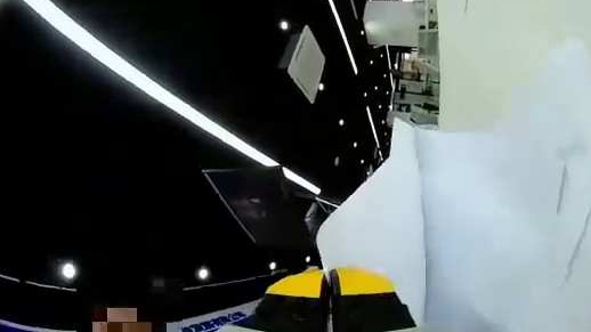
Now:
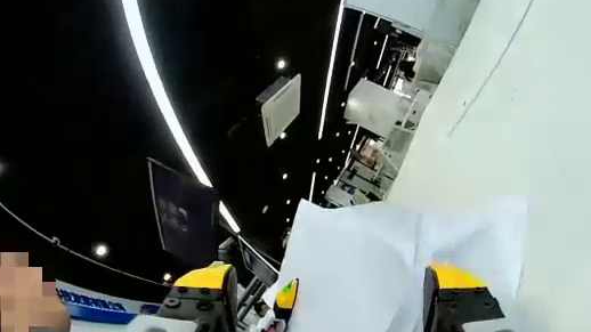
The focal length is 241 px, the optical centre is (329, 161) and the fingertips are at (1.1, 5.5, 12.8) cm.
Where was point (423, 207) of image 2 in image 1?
[478, 95]
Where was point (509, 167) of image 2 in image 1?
[542, 7]
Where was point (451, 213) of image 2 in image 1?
[511, 91]
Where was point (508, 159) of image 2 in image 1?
[537, 0]
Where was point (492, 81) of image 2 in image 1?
out of view
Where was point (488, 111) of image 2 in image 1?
out of view
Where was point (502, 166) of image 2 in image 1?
[536, 9]
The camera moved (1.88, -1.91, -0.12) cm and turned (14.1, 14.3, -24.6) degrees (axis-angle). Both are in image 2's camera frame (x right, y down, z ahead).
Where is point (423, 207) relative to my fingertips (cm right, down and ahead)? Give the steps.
Match in image 1: (478, 95)
Lens distortion: too large to triangulate
Depth by eye: about 31.4 cm
Right of the camera: about 13.2 cm
Down from the camera: about 6.3 cm
Offset = (right, down, depth) - fingertips = (13.2, 6.3, 31.4) - (1.1, 5.5, 12.8) = (12.1, 0.8, 18.6) cm
Would closing now pinch that exact spot? no
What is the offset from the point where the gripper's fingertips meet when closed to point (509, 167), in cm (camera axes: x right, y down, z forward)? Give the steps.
Match in image 1: (542, 7)
Lens distortion: too large to triangulate
Depth by eye: about 13.4 cm
Right of the camera: about 12.6 cm
Down from the camera: about 0.4 cm
Offset = (right, down, depth) - fingertips = (12.6, 0.4, 13.4) - (1.1, 5.5, 12.8) = (11.5, -5.1, 0.6) cm
Would closing now pinch that exact spot? no
